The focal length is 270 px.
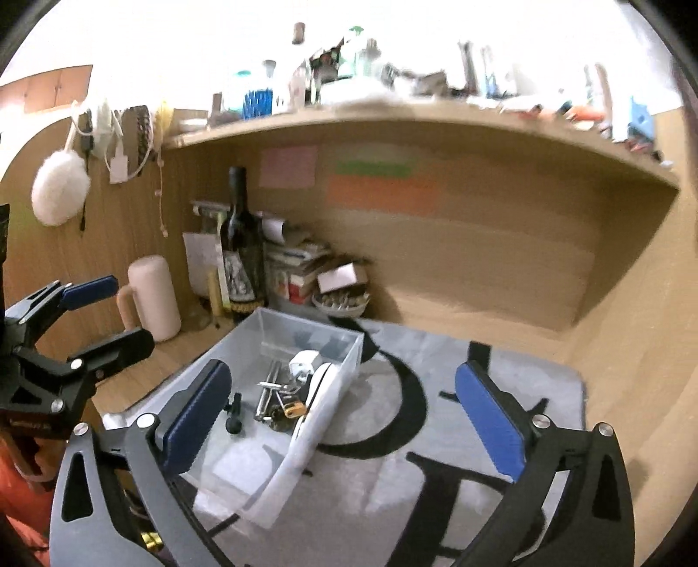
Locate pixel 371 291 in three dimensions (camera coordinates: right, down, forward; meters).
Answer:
(0.059, 0.003, 0.549)

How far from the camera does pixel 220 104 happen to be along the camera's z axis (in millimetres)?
337

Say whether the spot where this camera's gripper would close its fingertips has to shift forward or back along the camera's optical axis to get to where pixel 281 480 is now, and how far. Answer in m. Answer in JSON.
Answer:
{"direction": "forward", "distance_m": 0.050}

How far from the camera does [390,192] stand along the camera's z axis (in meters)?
0.457

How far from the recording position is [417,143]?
0.385 metres

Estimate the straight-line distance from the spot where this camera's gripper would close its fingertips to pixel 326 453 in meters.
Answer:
0.195

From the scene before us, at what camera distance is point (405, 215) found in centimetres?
46.2

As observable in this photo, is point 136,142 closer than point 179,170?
Yes

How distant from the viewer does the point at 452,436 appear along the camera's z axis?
0.274 m

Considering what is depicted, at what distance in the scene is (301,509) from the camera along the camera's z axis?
19.5 centimetres

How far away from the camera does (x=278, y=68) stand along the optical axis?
0.270 metres

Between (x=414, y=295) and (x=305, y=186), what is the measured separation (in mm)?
312

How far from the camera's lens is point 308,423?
236mm

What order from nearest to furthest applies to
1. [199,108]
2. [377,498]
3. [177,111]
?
[377,498]
[177,111]
[199,108]

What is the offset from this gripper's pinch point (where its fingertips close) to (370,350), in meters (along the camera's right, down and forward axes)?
(0.044, 0.061, 0.298)

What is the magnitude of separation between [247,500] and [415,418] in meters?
0.224

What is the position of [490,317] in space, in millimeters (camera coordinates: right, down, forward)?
(281, 51, 455)

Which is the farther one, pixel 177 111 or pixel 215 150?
pixel 215 150

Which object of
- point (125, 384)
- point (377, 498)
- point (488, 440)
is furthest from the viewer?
point (125, 384)

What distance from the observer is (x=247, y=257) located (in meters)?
0.415

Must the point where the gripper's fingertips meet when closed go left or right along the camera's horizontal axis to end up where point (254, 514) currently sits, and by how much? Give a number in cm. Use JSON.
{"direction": "left", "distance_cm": 6.4}

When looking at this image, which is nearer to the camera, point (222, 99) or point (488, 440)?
point (488, 440)

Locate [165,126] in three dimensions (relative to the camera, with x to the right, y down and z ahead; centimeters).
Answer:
(-31.6, -29.4, 33.7)

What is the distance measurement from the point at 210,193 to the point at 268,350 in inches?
15.10

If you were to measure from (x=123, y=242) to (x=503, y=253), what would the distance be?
26.74 inches

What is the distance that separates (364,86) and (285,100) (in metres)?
0.142

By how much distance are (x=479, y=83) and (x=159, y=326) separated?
681 mm
